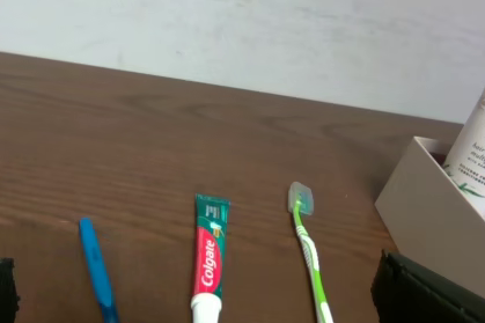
After a left-right flip of the image, is the red-and-teal toothpaste tube at pixel (212, 206) to the right or left of the blue plastic razor at pixel (104, 291)?
(A) right
(B) left
(B) left
For the blue plastic razor at pixel (104, 291) to have a larger x coordinate than the toothbrush handle at pixel (325, 316), which way must the x-axis increase across the image: left or right?
(A) right
(B) left
(B) left
Once the image is turned upside down by a half-turn rotation, is the red-and-teal toothpaste tube at pixel (212, 206) on the left or right of the toothbrush handle at pixel (325, 316)?
(A) right
(B) left
(A) right
In image coordinates where y increases downward, which object has the bigger y value: the red-and-teal toothpaste tube at pixel (212, 206) or the blue plastic razor at pixel (104, 291)?
(A) the blue plastic razor
(B) the red-and-teal toothpaste tube
(A) the blue plastic razor
